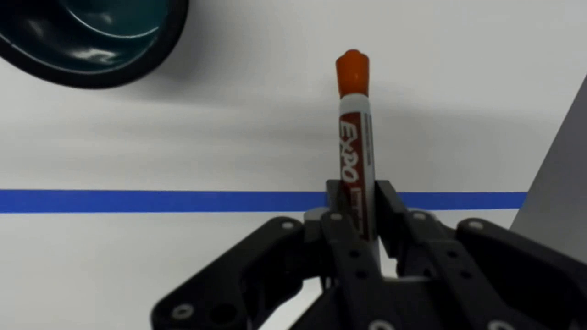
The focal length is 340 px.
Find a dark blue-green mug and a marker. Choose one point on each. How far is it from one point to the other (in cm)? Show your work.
Dark blue-green mug: pixel (88, 44), depth: about 21.5 cm
Marker: pixel (355, 132), depth: about 16.1 cm
Gap across the image: about 17.2 cm
Depth gap = 21.5 - 16.1 = 5.4 cm
Distance = sqrt(gap across the image^2 + depth gap^2) = sqrt(17.2^2 + 5.4^2) = 18.0 cm
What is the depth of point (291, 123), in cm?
29.9
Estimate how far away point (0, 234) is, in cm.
29.5
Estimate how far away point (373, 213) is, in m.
0.161
